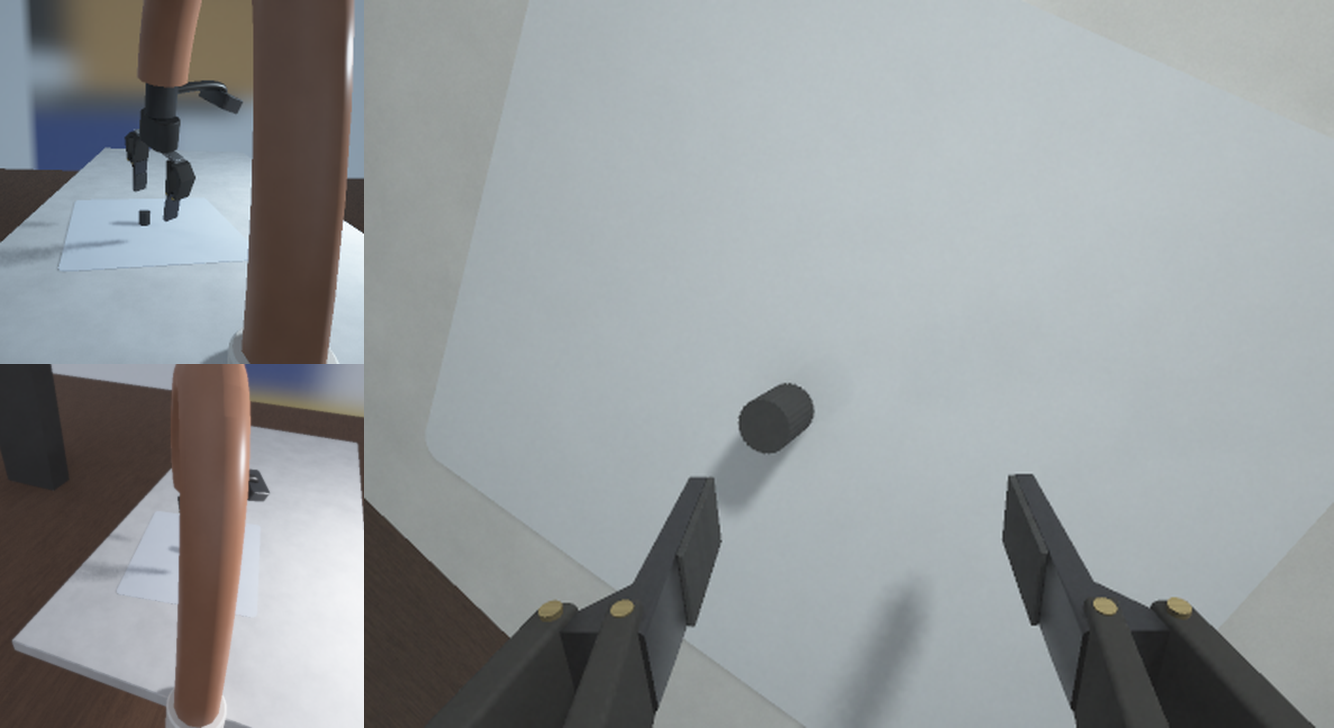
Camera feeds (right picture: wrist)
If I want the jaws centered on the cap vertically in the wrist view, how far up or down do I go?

up by 0.8 centimeters

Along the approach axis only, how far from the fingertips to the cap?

~4.2 centimeters

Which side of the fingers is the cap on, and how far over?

left by 3.0 centimeters

